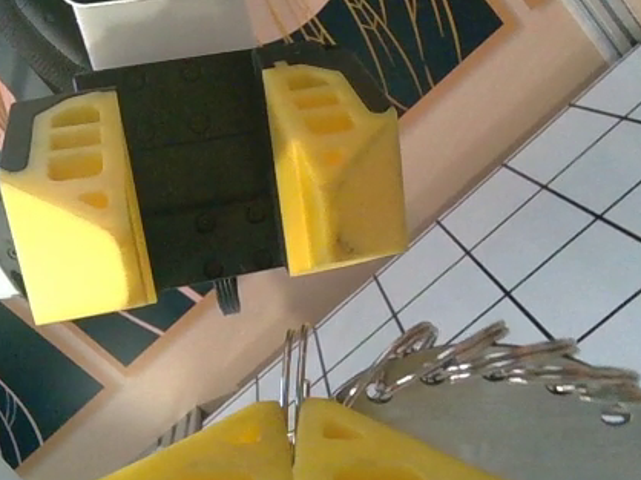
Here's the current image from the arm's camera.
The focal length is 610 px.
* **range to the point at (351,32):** 70.9 centimeters
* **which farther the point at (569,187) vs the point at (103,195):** the point at (569,187)
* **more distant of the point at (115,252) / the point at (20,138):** the point at (20,138)
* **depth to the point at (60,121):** 14.2 centimeters
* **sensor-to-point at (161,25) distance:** 17.0 centimeters
